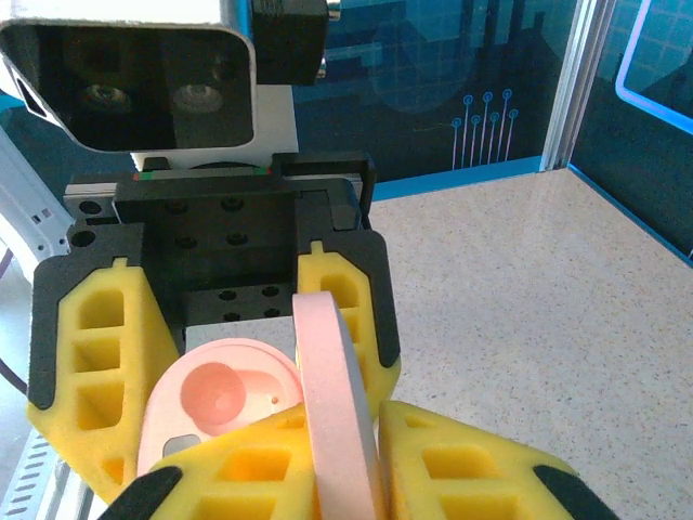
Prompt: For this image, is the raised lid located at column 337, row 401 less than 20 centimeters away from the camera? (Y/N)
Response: Y

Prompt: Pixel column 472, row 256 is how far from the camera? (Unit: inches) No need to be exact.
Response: approx. 25 inches

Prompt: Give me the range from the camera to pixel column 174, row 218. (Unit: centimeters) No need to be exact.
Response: approx. 13 centimeters

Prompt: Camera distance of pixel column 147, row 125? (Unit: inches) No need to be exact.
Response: approx. 4 inches

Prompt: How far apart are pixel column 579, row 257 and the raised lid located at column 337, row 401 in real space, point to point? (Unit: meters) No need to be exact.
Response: approx. 0.64 meters

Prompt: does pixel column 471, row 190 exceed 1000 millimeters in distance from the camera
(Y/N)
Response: N

